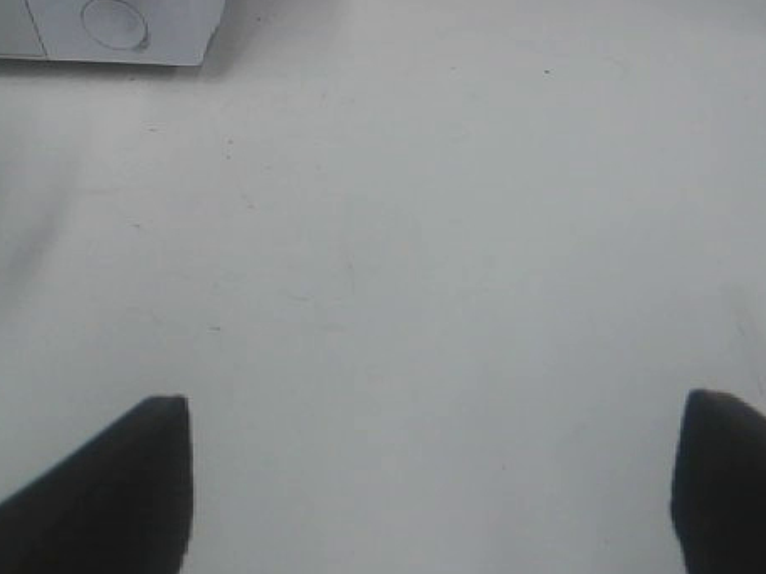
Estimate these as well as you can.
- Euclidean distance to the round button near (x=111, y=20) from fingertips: 0.438 metres
